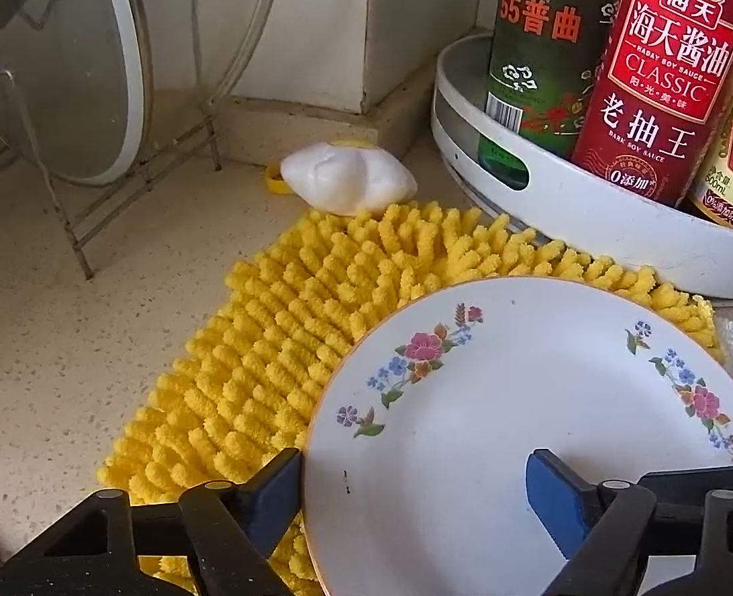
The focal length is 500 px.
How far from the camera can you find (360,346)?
0.546 ft

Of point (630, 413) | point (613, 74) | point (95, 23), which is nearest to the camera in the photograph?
point (630, 413)

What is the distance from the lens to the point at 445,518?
0.14 m

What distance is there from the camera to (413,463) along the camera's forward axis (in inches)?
5.83

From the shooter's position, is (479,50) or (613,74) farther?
(479,50)

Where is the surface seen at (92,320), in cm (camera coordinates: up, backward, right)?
(-0.8, -22.0, -13.4)

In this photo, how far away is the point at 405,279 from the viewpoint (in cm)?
21.1

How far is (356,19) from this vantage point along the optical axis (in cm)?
24.2

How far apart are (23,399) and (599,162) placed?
11.11 inches

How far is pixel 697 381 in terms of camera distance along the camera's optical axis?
6.24 inches

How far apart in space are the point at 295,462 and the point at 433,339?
0.07 metres

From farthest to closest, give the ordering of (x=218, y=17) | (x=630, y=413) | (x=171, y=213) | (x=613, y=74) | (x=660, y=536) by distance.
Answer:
(x=171, y=213) > (x=218, y=17) > (x=613, y=74) > (x=630, y=413) > (x=660, y=536)

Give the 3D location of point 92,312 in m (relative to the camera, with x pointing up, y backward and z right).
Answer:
(-0.004, -0.223, -0.136)

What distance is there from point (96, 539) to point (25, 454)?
13.0 centimetres

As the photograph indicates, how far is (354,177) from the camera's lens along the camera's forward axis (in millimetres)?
230

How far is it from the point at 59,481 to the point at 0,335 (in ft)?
0.34

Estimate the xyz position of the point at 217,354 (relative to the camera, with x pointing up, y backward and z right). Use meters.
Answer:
(-0.020, -0.183, -0.056)

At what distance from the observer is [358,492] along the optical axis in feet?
0.45

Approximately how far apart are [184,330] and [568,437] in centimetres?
16.5

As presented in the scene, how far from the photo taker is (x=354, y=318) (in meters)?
0.20

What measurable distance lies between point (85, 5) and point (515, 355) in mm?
270

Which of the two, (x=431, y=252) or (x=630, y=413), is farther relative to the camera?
(x=431, y=252)

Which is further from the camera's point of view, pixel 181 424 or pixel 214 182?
pixel 214 182
